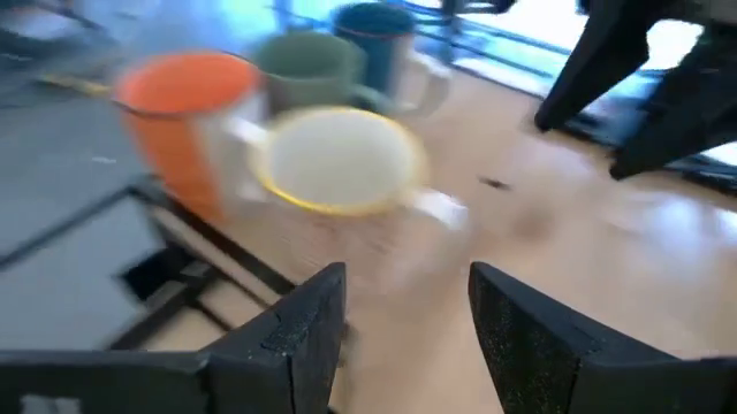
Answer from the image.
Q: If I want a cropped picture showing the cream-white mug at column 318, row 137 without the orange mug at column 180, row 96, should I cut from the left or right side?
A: Left
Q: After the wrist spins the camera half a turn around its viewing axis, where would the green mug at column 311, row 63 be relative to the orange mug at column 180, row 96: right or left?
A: Left
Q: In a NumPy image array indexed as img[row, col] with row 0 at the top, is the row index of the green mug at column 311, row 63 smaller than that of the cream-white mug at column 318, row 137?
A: Yes
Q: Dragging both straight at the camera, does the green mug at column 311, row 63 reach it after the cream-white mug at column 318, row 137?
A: Yes
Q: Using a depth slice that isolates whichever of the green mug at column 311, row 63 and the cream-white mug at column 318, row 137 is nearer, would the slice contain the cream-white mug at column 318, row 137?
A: Yes
